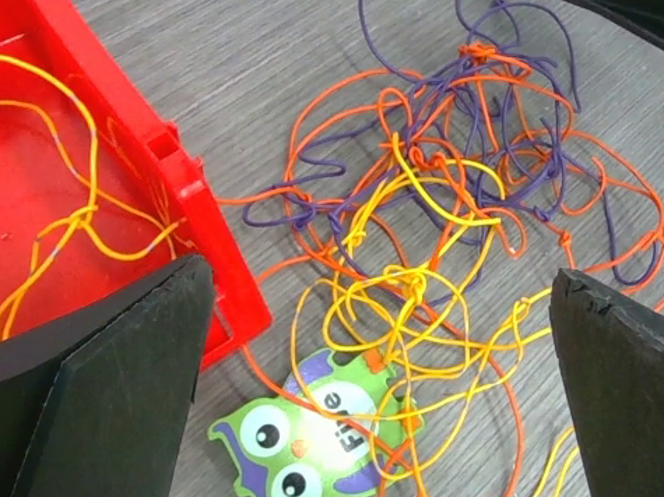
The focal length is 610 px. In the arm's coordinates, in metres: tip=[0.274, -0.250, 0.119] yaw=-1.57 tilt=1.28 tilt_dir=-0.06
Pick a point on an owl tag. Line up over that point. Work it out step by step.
Owl tag: at (299, 453)
Where the gripper would land: (337, 344)
Error right in the image ≈ -0.012 m
Error up in the image ≈ -0.038 m
Image right, in the arm's axes = (cos(yaw), sin(yaw)) = (cos(-1.57), sin(-1.57)) = (0.001, -1.000)
Image up, in the arm's axes = (-sin(yaw), cos(yaw)) = (1.000, 0.001)
Move = error right * image right + error up * image up = -0.012 * (0.001, -1.000) + (-0.038) * (1.000, 0.001) = (-0.038, 0.012) m
New position = tip + move = (0.274, -0.250) + (-0.038, 0.012) = (0.236, -0.238) m
Distance to move = sqrt((-0.038)^2 + 0.012^2) = 0.040 m
Lined up already (within 0.02 m)? 0.040 >= 0.02, so no
